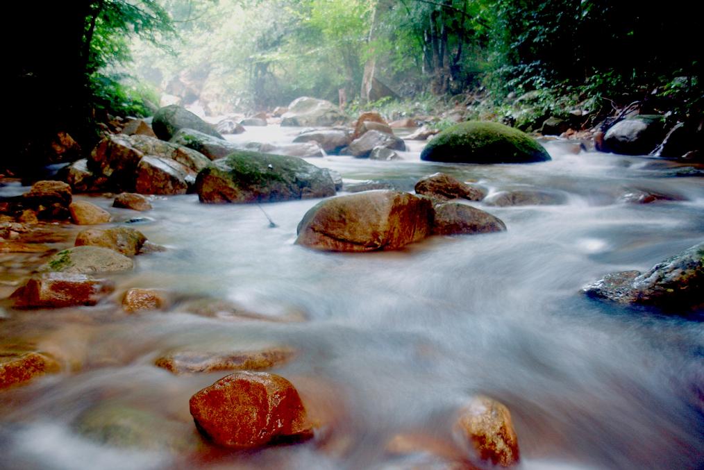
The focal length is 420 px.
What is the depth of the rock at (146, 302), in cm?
270.9
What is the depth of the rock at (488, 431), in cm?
158.1
